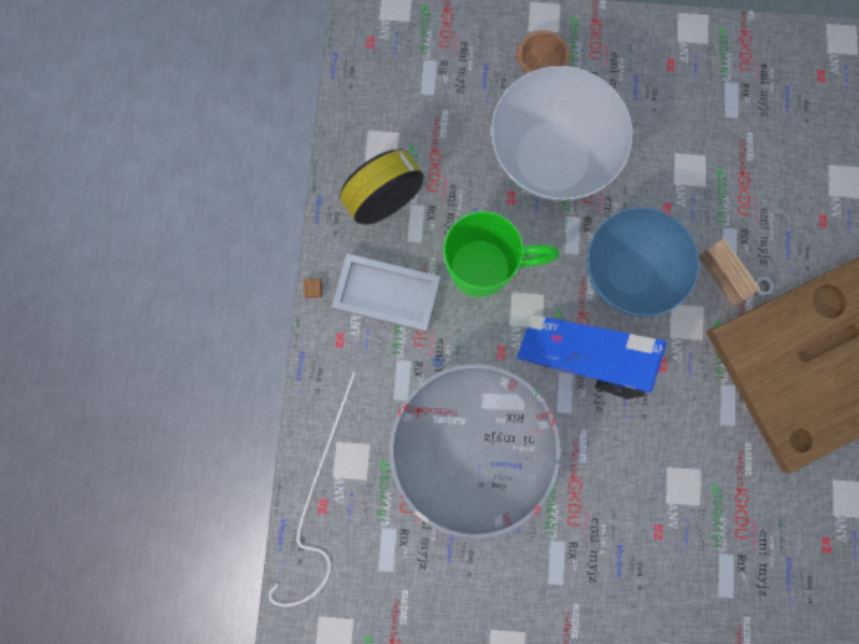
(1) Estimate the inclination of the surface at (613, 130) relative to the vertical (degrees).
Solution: 24 deg.
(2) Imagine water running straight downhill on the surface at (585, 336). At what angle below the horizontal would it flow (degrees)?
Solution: 38 deg.
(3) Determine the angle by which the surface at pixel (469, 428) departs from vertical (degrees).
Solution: 90 deg.
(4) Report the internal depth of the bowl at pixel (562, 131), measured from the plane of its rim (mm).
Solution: 64 mm.
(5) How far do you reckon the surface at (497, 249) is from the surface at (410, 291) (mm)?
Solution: 102 mm.
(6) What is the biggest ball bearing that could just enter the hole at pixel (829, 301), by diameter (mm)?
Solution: 35 mm.
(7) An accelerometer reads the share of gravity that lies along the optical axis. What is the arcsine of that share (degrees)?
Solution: 81 deg.
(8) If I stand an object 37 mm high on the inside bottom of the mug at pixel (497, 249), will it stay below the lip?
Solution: Yes.
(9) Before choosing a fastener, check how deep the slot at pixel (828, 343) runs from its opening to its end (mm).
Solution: 11 mm.
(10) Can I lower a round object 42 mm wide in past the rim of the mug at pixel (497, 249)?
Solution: Yes.
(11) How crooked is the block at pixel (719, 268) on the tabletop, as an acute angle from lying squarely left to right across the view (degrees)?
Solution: 58 deg.
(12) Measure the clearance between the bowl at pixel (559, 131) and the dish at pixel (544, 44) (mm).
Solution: 31 mm.
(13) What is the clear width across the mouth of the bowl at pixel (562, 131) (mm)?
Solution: 139 mm.
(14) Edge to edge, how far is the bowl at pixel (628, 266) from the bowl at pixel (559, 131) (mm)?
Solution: 28 mm.
